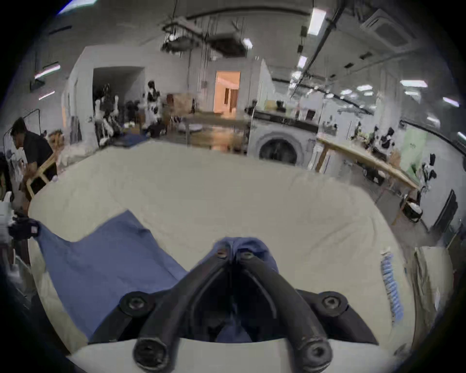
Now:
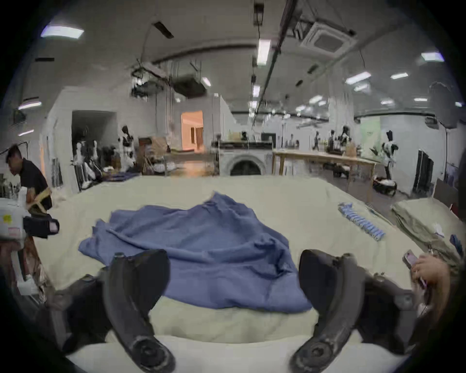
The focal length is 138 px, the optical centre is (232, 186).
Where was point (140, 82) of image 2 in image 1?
[172, 38]
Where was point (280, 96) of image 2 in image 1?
[327, 73]
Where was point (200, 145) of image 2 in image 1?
[233, 107]
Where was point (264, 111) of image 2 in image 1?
[306, 84]
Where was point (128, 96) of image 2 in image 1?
[159, 51]
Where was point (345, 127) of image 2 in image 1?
[391, 130]
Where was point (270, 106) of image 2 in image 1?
[314, 81]
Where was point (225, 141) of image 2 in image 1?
[261, 111]
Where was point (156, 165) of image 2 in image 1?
[182, 123]
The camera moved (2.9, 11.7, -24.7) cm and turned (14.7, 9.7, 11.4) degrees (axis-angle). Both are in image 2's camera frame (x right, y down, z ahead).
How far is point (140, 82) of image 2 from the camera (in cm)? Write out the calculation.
Same point in image 1: (172, 38)
Lens distortion: too large to triangulate
Estimated depth ~ 355.7 cm
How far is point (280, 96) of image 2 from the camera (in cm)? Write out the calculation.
Same point in image 1: (327, 73)
Lens distortion: too large to triangulate
Estimated depth ~ 724.5 cm
